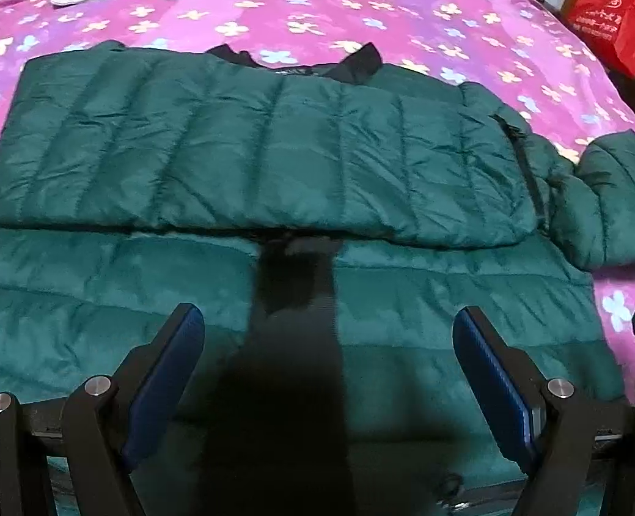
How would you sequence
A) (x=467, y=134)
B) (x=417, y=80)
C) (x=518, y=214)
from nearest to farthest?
(x=518, y=214) < (x=467, y=134) < (x=417, y=80)

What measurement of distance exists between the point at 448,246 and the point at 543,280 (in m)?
0.074

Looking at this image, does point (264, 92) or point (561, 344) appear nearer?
point (561, 344)

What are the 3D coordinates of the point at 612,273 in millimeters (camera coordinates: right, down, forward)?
(265, 22, 265)

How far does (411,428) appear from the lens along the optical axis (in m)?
0.158

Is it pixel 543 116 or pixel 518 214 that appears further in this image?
pixel 543 116

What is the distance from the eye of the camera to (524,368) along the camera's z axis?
8.0cm

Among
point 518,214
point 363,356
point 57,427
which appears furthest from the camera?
point 518,214

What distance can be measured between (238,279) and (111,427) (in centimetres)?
12.7

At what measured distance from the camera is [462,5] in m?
0.635

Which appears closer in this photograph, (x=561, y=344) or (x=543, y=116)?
(x=561, y=344)

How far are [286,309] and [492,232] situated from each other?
13.9 cm

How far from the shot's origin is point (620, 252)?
206 mm

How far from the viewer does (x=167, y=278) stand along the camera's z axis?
18.3 cm

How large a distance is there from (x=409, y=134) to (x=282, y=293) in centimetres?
15.1

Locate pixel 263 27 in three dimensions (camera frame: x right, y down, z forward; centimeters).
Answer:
(-7.1, -29.1, 41.3)

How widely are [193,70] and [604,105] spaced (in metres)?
0.660

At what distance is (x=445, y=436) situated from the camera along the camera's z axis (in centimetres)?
15.7

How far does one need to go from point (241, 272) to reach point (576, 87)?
632 mm

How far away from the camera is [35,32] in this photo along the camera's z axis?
0.373m

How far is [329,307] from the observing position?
0.187 m

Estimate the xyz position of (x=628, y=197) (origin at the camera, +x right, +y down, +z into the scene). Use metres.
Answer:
(0.238, -0.039, 0.213)

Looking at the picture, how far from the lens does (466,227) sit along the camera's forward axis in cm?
21.8
